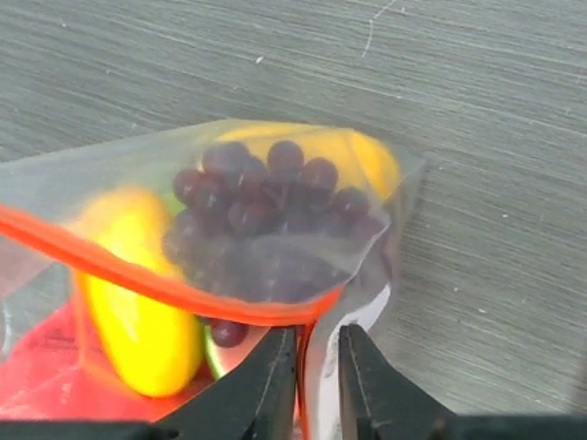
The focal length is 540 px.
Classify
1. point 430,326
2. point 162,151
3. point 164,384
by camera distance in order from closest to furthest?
point 164,384
point 430,326
point 162,151

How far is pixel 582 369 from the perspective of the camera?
0.32 meters

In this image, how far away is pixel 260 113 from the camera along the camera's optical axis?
1.359ft

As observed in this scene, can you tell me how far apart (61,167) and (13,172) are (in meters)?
0.05

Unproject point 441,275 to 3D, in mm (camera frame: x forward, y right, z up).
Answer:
(351, 98, -37)

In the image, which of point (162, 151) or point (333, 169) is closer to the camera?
point (333, 169)

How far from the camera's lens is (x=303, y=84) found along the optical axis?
40.9 cm

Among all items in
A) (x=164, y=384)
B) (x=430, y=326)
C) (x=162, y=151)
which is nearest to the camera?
(x=164, y=384)

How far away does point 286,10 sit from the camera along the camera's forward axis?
1.400ft

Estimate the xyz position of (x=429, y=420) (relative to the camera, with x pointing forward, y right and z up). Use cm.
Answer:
(7.9, 2.1, -3.0)

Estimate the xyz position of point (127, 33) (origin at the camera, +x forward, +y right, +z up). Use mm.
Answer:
(465, -136, 152)

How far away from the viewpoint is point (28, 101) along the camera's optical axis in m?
0.48

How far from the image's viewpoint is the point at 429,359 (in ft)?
1.12

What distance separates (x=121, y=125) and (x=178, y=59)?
0.227ft

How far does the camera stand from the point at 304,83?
0.41m

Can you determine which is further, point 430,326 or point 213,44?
point 213,44

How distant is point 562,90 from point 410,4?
124 mm

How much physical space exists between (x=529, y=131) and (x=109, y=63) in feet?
1.09

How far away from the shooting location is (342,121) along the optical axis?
39.4 centimetres

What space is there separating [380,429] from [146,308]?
24.8cm

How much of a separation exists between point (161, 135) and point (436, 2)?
0.745ft

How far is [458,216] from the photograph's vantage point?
0.36m

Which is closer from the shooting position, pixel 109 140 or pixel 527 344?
pixel 527 344
